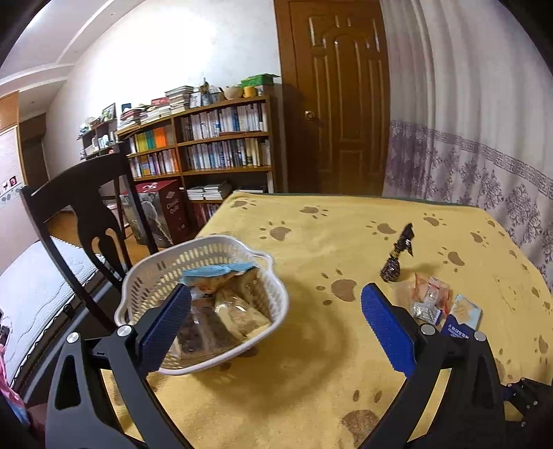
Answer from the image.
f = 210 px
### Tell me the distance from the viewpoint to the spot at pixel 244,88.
approx. 4.1 ft

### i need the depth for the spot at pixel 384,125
approx. 4.4 ft

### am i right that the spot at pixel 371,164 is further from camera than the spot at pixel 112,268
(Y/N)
Y

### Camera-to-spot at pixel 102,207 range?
approx. 1.6 ft

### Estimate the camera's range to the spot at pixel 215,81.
approx. 4.7 ft

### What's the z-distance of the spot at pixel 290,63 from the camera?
approx. 4.1 ft

